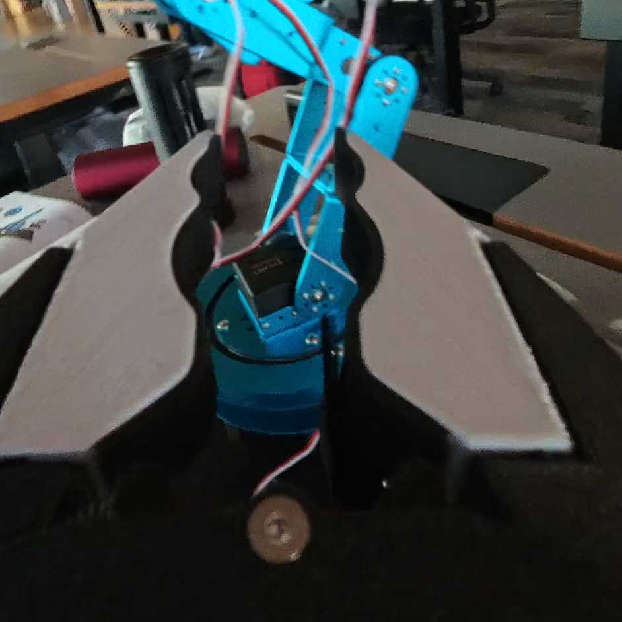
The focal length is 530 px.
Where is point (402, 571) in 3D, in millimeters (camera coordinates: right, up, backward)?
(8, -22, -56)

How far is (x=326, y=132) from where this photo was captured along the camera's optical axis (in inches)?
8.64

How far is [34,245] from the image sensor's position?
0.560 metres

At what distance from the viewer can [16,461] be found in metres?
0.066

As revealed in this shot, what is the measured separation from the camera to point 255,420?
26.5 centimetres

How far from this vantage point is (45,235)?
1.872 feet

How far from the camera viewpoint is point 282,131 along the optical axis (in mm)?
698

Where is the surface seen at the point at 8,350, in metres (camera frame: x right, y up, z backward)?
(-0.042, -0.005, -0.075)

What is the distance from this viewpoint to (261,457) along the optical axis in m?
0.310

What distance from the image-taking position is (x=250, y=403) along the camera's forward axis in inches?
10.04

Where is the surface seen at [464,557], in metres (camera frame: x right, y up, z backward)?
(0.014, -0.022, -0.057)

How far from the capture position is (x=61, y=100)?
3.257 feet
